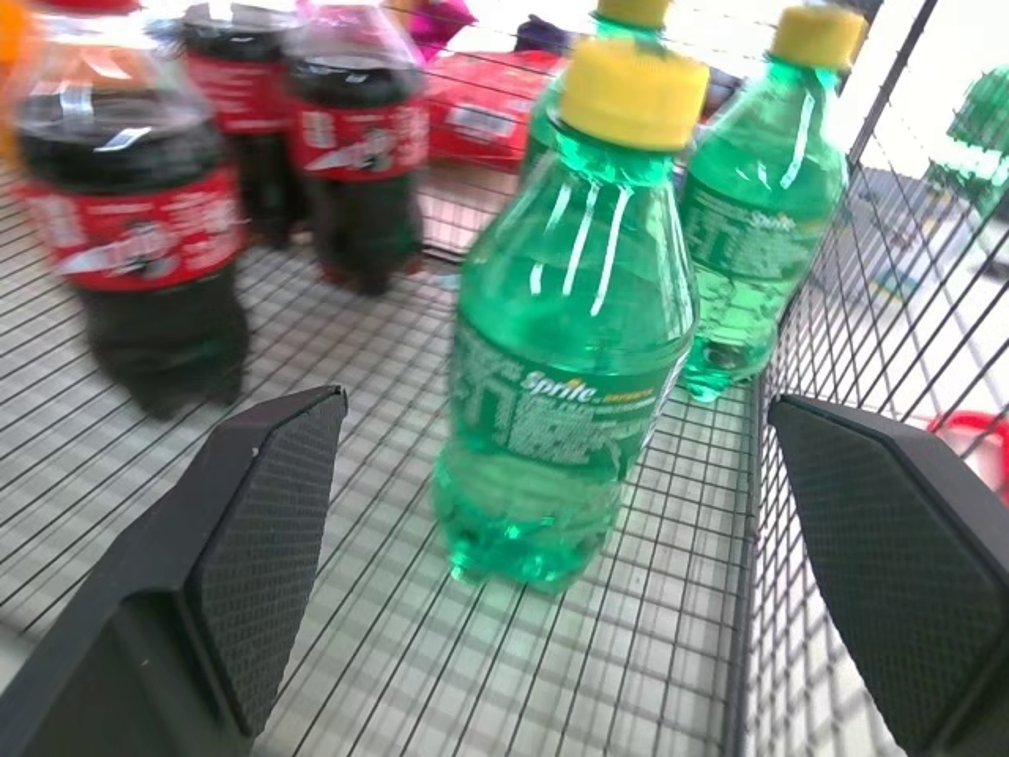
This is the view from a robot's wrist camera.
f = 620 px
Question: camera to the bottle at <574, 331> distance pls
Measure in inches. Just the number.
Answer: 5.7

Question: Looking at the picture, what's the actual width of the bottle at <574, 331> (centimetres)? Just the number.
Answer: 5.9

